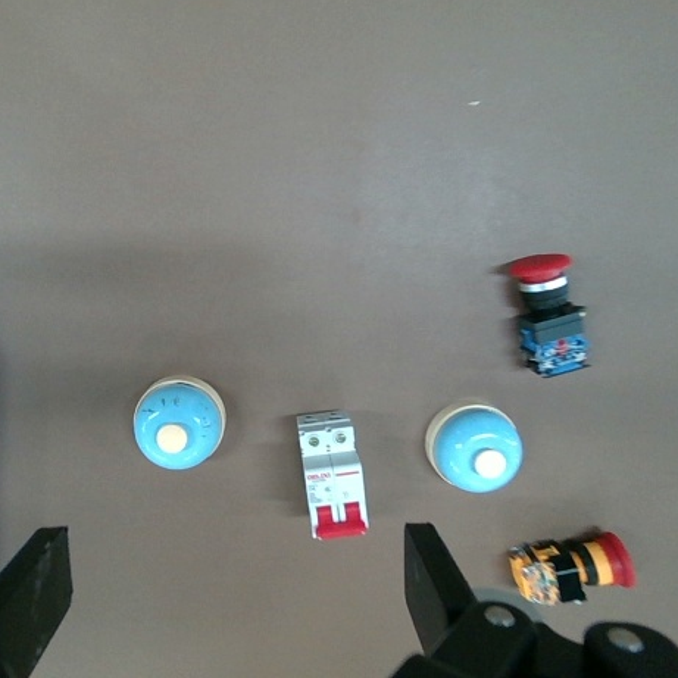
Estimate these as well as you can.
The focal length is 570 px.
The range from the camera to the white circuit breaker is 0.371 m.
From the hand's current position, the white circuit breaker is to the right.
